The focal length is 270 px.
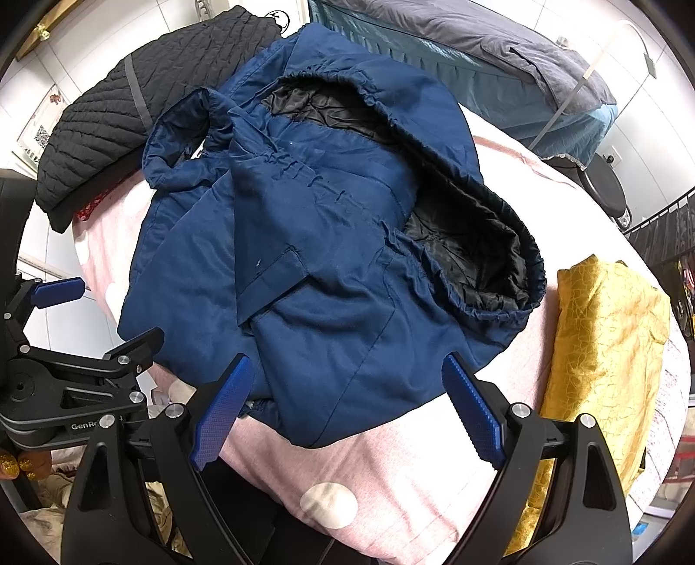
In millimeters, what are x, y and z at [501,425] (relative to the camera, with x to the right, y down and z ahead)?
(47, 42, 61)

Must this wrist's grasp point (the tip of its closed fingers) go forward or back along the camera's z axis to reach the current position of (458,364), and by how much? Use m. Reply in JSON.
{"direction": "back", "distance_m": 0.034}

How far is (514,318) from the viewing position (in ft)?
0.67

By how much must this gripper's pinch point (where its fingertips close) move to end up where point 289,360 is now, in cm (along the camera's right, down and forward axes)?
(-4.1, 2.0, 5.7)

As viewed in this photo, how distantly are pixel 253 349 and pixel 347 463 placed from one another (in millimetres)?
147

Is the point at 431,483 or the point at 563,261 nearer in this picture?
the point at 431,483

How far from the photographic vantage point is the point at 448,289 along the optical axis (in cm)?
21.2

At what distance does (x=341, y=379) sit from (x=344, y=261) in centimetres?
8.6

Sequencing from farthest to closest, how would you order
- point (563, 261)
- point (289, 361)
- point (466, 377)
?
point (563, 261) > point (289, 361) > point (466, 377)

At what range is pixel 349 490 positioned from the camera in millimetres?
212

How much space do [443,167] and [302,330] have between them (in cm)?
16.4

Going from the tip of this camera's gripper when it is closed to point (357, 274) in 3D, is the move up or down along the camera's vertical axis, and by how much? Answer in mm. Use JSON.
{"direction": "up", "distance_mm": 43}

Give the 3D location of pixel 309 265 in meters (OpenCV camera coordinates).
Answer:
(-0.024, -0.012, 0.188)

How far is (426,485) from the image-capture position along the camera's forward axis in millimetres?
211

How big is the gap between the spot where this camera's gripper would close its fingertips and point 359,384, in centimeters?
7.3

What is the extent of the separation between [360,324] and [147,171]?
33.3 cm

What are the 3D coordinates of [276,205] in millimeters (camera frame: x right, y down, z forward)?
(-51, -59, 193)

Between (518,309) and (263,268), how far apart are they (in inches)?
8.66

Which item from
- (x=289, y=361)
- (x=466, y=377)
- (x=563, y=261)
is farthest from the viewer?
(x=563, y=261)

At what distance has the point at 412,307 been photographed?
21.5cm

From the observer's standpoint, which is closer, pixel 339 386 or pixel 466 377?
pixel 466 377

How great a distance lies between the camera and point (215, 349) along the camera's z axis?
20.2 centimetres

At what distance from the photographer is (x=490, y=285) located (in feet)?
0.79

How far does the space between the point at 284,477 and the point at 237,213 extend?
0.26m

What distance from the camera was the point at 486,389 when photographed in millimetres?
78

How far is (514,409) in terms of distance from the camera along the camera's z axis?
0.213ft

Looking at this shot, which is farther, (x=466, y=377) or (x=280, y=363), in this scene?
(x=280, y=363)
